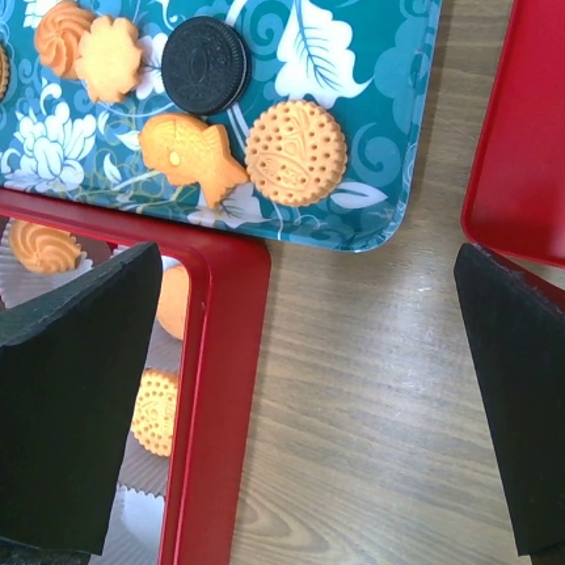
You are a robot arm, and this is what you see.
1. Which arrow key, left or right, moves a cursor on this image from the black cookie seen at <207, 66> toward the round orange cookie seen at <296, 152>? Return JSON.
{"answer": "right"}
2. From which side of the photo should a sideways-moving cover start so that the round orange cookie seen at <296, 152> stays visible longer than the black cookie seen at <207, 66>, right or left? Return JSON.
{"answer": "left"}
